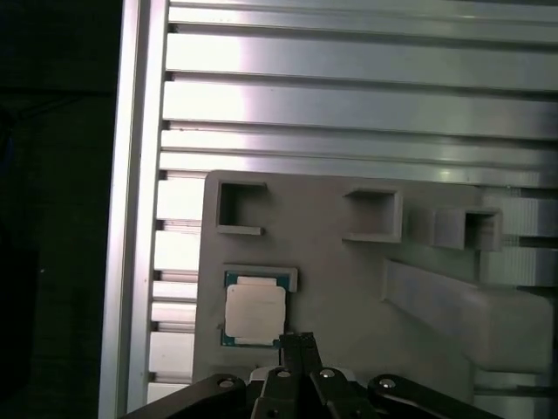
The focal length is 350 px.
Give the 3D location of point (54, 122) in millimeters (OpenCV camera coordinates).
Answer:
(-725, -294, 1114)

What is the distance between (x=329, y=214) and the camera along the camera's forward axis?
26.9cm

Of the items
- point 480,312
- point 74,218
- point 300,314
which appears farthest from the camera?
point 74,218

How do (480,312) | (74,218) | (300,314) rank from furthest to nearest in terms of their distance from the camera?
1. (74,218)
2. (300,314)
3. (480,312)

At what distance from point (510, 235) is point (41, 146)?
4.236 feet

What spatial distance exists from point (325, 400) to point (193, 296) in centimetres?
19.6

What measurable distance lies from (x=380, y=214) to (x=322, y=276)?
0.212 ft

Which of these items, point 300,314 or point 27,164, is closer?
point 300,314

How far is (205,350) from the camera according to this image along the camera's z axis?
264 mm

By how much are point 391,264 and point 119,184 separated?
0.717ft

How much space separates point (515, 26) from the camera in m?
0.280

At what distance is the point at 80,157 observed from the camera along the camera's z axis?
111.3 centimetres

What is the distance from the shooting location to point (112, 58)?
1118 millimetres

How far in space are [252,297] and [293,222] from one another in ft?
0.211

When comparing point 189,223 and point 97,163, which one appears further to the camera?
point 97,163

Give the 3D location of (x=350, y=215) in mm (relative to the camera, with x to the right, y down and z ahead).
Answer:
(57, 2, 269)

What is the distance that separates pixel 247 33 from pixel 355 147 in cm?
12.8

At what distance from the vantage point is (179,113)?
0.909ft

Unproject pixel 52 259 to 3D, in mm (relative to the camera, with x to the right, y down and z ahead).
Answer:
(-723, 150, 1103)

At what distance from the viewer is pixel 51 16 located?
1119mm

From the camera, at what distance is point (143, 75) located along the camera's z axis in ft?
0.914

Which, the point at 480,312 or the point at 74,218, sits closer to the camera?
the point at 480,312

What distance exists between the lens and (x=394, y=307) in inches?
10.52
